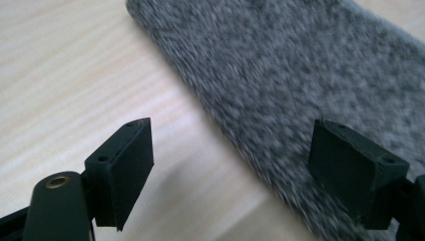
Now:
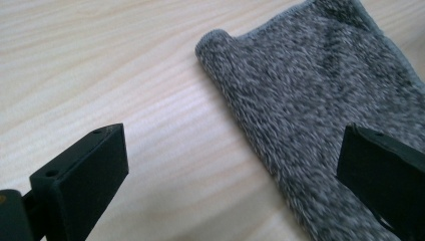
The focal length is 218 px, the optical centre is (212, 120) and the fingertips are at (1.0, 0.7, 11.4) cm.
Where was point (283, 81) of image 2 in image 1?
[207, 17]
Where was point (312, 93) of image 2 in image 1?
[238, 25]
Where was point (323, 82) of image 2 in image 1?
[250, 15]
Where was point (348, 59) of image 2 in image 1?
out of view
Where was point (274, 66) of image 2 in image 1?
[199, 6]
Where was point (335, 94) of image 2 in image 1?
[261, 23]
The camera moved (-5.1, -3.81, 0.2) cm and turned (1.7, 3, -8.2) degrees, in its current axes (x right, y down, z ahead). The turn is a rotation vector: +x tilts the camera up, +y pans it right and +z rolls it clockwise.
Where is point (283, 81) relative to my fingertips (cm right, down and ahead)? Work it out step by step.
Same point in image 1: (207, 17)
Lens distortion: small
Without the rotation = (207, 17) rotated by (-1.7, -3, 8.2) degrees = (210, 24)
Parallax in x = 210 - 283 = -73 px
Pixels from centre = 210 - 212 = -2 px
Depth = (focal length * move right - pixels from centre * move ahead) / parallax = (218 * (-5.1) - (-2) * 0.2) / (-73) = (-1111.8 - (-0.4)) / (-73) = -1111.4 / (-73) = 15.2 cm
Right of the camera = (x - centre x) * depth / focal length = (283 - 212) * 15.2 / 218 = 5.0 cm
Down from the camera = (y - centre y) * depth / focal length = (81 - 120) * 15.2 / 218 = -2.7 cm
Offset = (right, down, depth) - fingertips = (5.0, -2.7, 15.2) - (1.0, 0.7, 11.4) = (4.0, -3.4, 3.8) cm
Between the fingers? no
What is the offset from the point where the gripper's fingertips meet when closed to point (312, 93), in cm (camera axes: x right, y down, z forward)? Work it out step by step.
Same point in image 1: (238, 25)
Lens distortion: small
Without the rotation = (238, 25) rotated by (-1.7, -3, 8.2) degrees = (239, 37)
Parallax in x = 239 - 312 = -73 px
Pixels from centre = 239 - 212 = 27 px
Depth = (focal length * move right - pixels from centre * move ahead) / parallax = (218 * (-5.1) - 27 * 0.2) / (-73) = (-1111.8 - 5.4) / (-73) = -1117.2 / (-73) = 15.3 cm
Right of the camera = (x - centre x) * depth / focal length = (312 - 212) * 15.3 / 218 = 7.0 cm
Down from the camera = (y - centre y) * depth / focal length = (93 - 120) * 15.3 / 218 = -1.9 cm
Offset = (right, down, depth) - fingertips = (7.0, -1.9, 15.3) - (1.0, 0.7, 11.4) = (6.0, -2.6, 3.9) cm
Between the fingers? no
